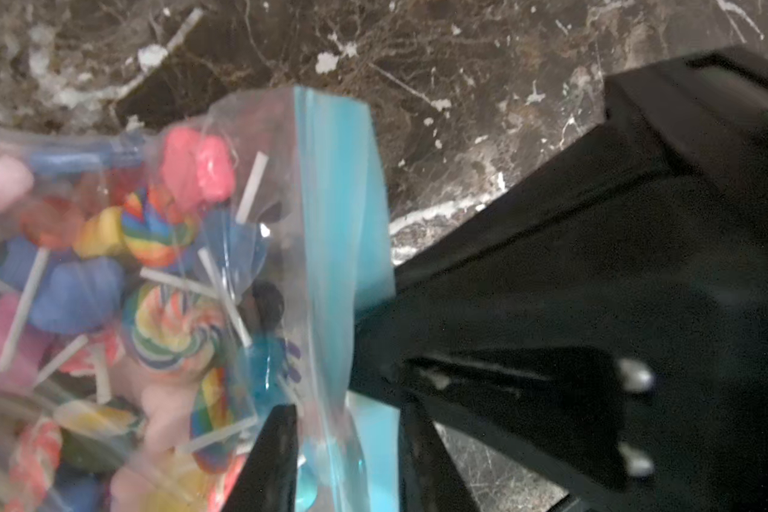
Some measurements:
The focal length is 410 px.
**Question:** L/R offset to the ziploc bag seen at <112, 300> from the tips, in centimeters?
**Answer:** The lateral shift required before the jaws line up with the ziploc bag seen at <112, 300> is 6.4 cm left.

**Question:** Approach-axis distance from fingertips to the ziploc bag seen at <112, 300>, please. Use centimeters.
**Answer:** Depth-wise, along the approach, the ziploc bag seen at <112, 300> lies in front of the fingers by 2.5 cm.

